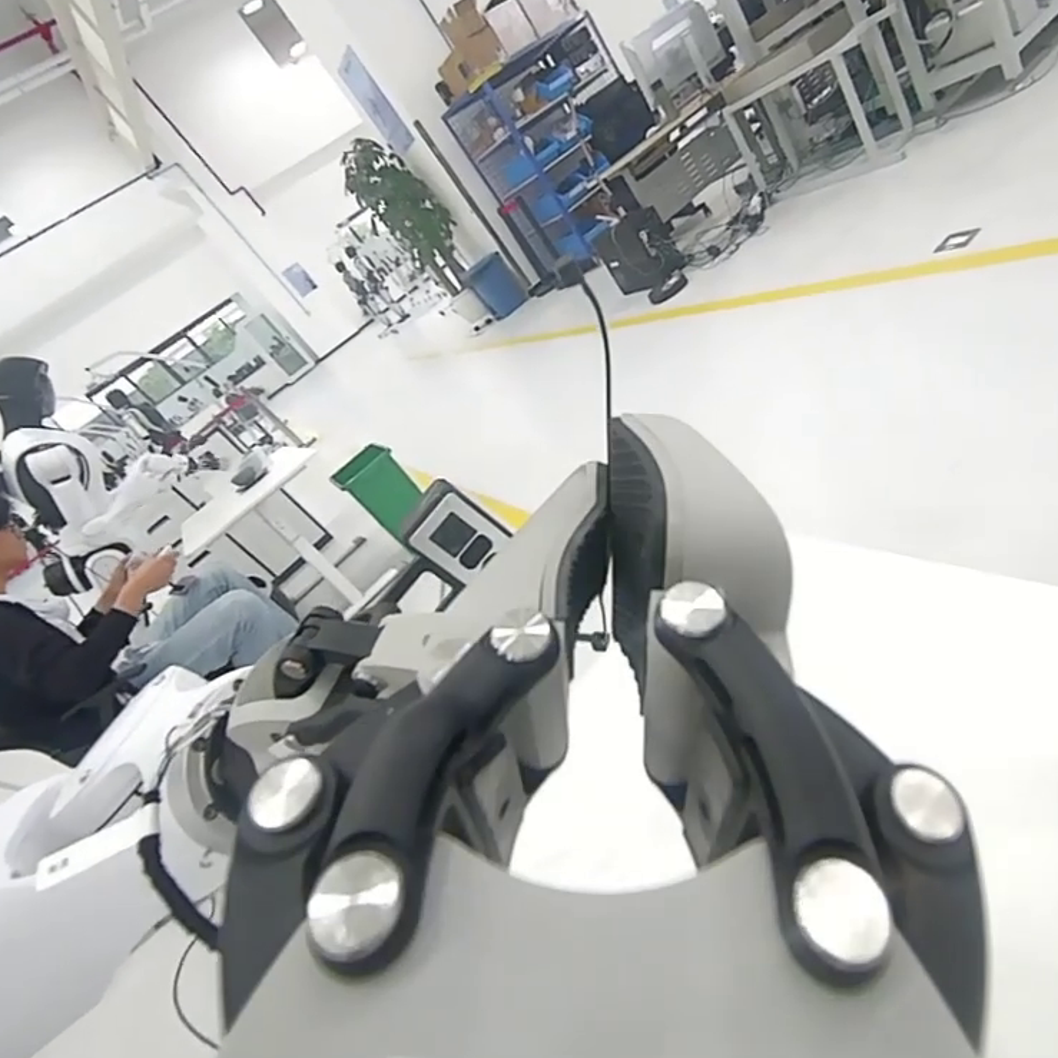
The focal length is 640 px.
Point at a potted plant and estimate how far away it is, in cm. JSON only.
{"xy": [381, 182], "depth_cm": 508.0}
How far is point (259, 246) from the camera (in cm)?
593.9
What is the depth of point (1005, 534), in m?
1.261
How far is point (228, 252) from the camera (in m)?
5.796
